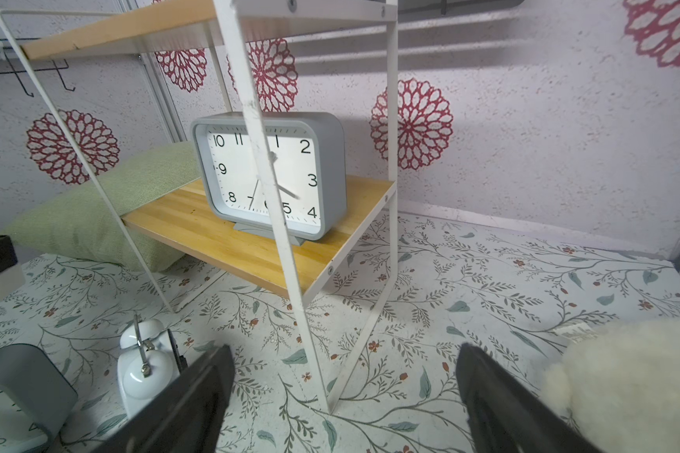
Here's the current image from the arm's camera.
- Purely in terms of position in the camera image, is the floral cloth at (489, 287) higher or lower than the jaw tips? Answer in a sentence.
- In the camera image, the floral cloth at (489, 287) appears higher than the jaw tips.
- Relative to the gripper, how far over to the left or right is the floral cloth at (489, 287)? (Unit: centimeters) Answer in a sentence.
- To line the gripper up with the floral cloth at (489, 287), it needs to move 21.3 cm right.
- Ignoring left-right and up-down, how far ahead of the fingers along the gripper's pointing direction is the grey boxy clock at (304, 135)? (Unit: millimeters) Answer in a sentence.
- To be level with the grey boxy clock at (304, 135), the gripper must still advance 154 mm.
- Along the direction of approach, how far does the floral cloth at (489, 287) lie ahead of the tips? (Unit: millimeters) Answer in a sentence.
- The forward offset of the floral cloth at (489, 287) from the gripper's fingertips along the approach axis is 242 mm.
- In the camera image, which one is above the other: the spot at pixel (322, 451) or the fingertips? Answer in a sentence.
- The fingertips appear above the spot at pixel (322, 451) in the camera image.
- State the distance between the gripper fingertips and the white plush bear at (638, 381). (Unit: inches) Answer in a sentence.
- The white plush bear at (638, 381) lies roughly 9.7 in from the fingertips.
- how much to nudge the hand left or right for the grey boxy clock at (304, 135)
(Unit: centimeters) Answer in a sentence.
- Lining my fingers up with the grey boxy clock at (304, 135) takes a sideways move of 3.4 cm left.
